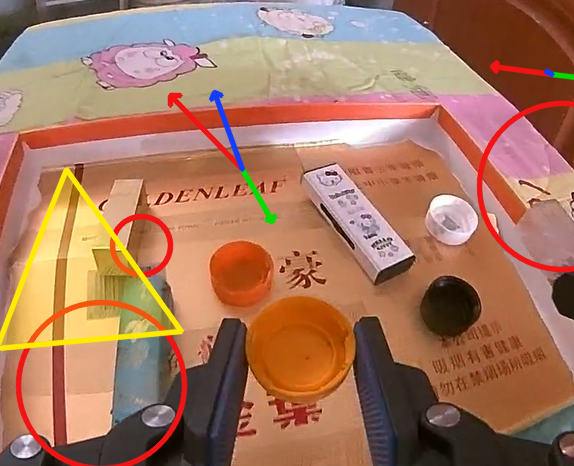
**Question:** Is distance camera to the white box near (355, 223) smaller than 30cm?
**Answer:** Yes.

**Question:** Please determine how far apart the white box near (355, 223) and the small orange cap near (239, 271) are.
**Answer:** Approx. 6.7cm.

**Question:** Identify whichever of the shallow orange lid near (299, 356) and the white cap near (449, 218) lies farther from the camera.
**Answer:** The white cap.

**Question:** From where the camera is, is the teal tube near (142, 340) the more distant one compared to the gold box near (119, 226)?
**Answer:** No.

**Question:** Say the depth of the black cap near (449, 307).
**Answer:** Approx. 20.7cm.

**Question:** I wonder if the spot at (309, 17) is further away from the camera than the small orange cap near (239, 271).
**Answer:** Yes.

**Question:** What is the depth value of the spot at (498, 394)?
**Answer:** Approx. 18.8cm.

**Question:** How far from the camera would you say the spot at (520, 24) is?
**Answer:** Approx. 63.2cm.

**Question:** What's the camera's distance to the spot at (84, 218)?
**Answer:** Approx. 23.8cm.

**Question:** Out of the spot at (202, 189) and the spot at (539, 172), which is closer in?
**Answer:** The spot at (202, 189).

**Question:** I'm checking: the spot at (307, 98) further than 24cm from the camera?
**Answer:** Yes.

